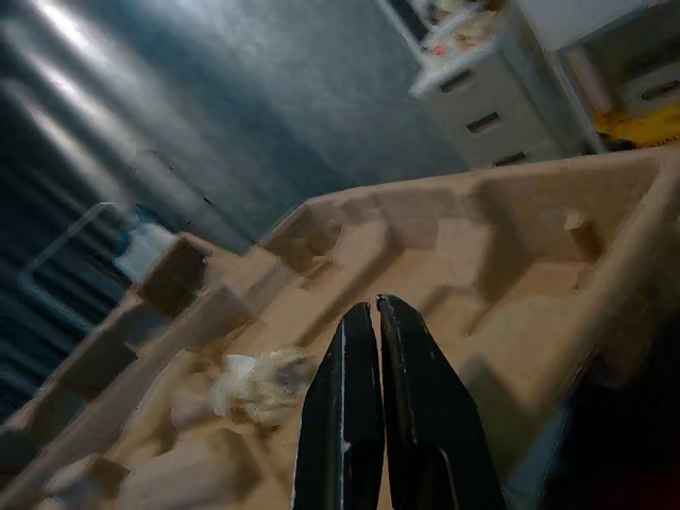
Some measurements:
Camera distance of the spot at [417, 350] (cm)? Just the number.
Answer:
8.1
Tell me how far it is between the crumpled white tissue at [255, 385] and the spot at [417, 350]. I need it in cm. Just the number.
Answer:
14.7
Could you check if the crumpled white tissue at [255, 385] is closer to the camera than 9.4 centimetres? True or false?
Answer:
False.
